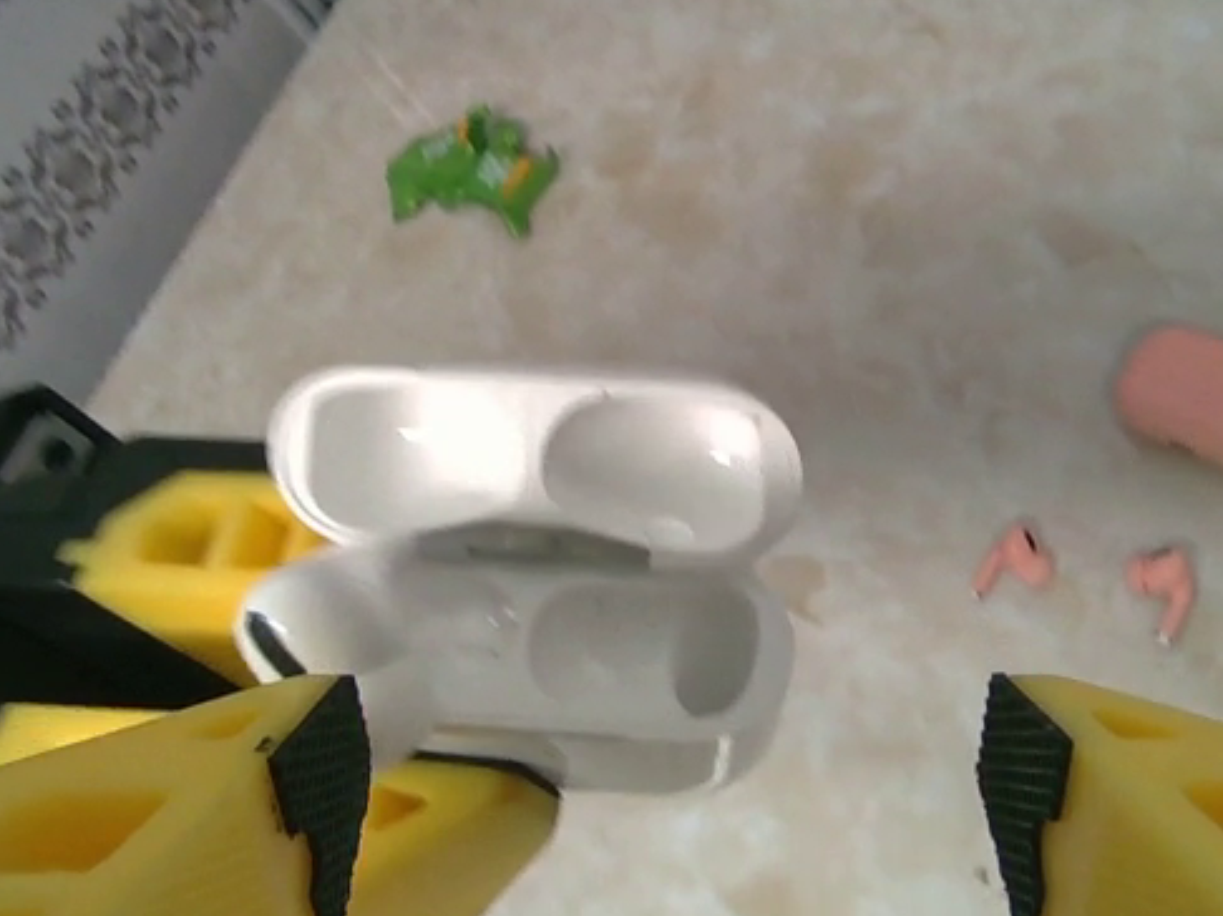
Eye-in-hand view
**In a nearest-first ordering of the case lid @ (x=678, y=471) and the pink earbud @ (x=1158, y=572) by distance from the camera, would placing the pink earbud @ (x=1158, y=572) first be correct or wrong?**
Wrong

**To shift a zoomed-in viewing window from the case lid over to the pink earbud @ (x=1158, y=572), would the window move left or right?**
Right

**Under the rule 'ignore the pink earbud @ (x=1158, y=572) unless it is the farther of it and the case lid from the lens', is the pink earbud @ (x=1158, y=572) ignored?**
No

**If the case lid were mistakenly moved to exactly where the pink earbud @ (x=1158, y=572) is, would it shift to the left or right?**
Right

